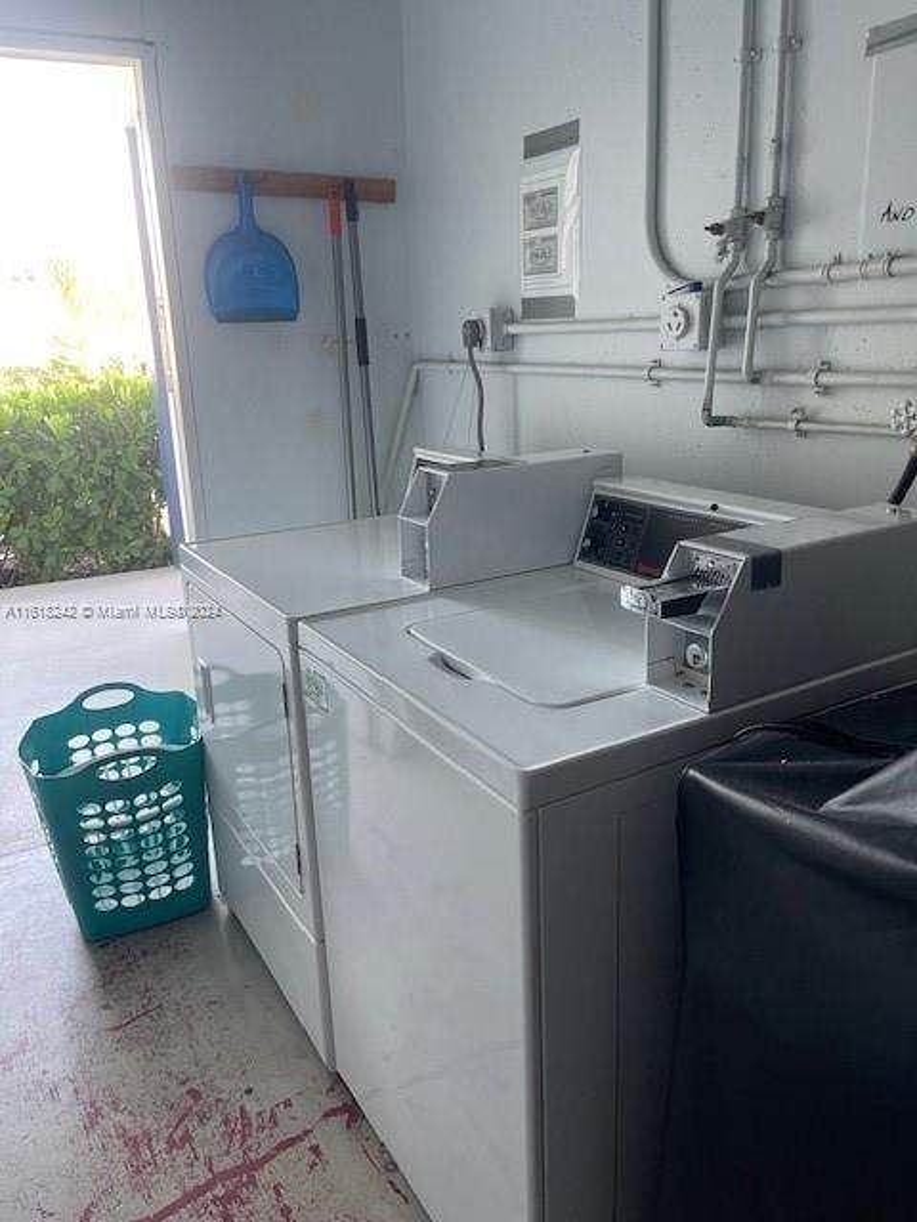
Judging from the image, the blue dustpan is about 0.39 m long.
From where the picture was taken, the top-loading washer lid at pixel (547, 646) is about 1.92 m away.
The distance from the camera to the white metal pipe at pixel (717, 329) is 2.32 m.
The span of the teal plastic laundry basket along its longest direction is 0.53 m.
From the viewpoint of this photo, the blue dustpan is 3.22 m away.
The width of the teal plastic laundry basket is 0.35 m.
